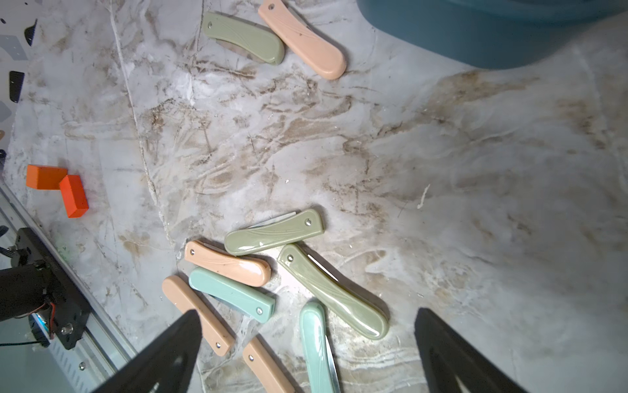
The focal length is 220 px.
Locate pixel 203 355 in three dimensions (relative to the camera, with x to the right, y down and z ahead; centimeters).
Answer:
(-11.0, 15.5, 22.9)

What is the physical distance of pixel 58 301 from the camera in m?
0.307

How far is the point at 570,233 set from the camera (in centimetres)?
13.2

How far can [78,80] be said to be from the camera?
0.311 metres

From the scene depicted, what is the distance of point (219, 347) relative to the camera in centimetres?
21.1

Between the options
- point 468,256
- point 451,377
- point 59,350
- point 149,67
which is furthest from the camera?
point 59,350

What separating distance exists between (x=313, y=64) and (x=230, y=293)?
0.664 feet

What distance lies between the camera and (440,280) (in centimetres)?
15.5

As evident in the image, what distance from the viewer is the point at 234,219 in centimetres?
21.7

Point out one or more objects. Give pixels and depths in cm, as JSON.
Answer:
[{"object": "sage knife", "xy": [333, 292], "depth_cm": 17.2}, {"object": "teal knife", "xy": [314, 340], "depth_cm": 17.8}]

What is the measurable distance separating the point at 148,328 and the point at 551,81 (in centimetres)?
41.5

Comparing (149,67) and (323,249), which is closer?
(323,249)

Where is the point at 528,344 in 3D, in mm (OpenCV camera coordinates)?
(138, 87, 138)

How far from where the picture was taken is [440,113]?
0.510 ft

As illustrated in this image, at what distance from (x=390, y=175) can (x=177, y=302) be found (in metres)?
0.238

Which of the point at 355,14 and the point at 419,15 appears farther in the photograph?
the point at 355,14

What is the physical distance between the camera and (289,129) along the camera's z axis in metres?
0.197

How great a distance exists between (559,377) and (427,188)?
0.128 m
